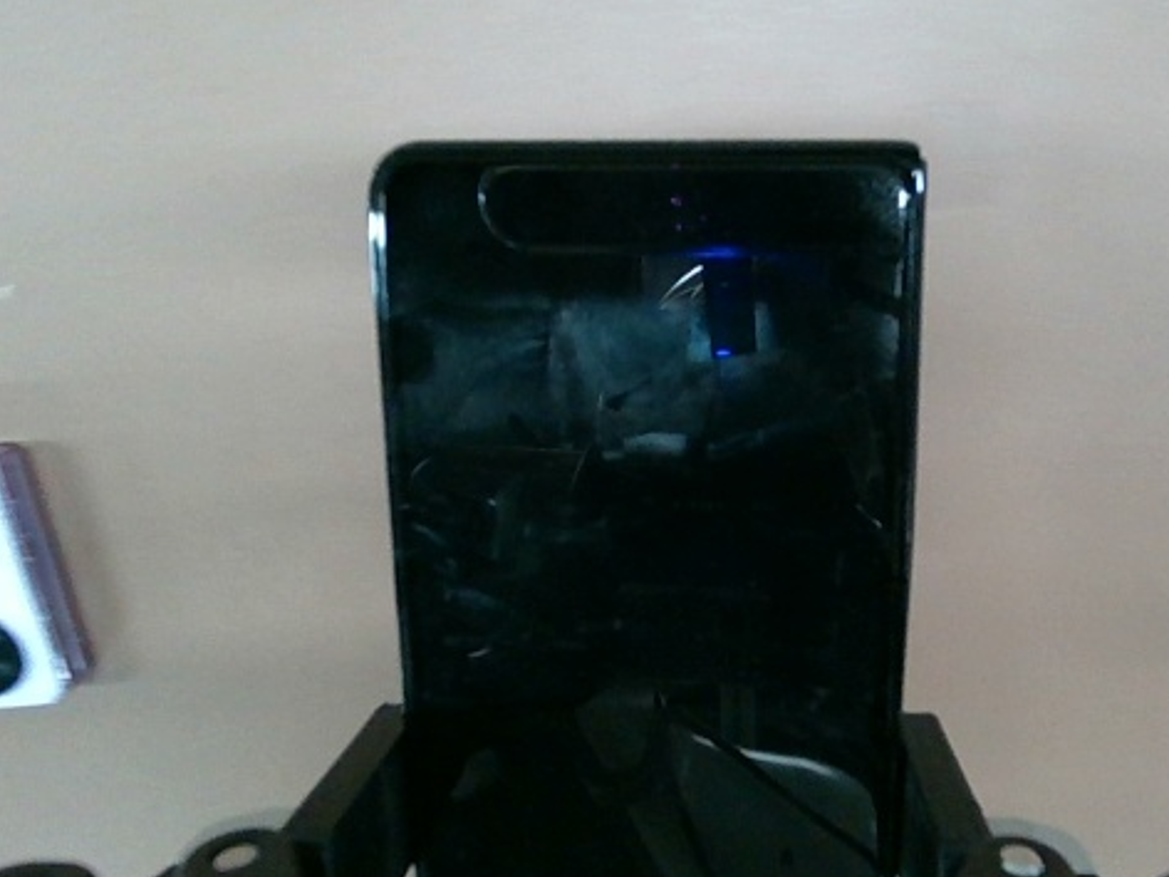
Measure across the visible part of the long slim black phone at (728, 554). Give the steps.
Actual span ≈ 6.6 cm
Endpoints: (397, 554), (907, 554)
Span in pixels = 907 - 397 = 510 px
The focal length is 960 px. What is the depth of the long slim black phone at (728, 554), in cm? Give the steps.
Distance = focal length × actual span / span in pixels = 960 × 6.6 / 510 = 12.4 cm
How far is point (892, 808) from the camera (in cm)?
12.9
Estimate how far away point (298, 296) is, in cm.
27.8
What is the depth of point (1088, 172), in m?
0.269
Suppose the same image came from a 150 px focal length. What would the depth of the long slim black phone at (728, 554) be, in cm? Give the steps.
Distance = focal length × actual span / span in pixels = 150 × 6.6 / 510 = 1.9 cm
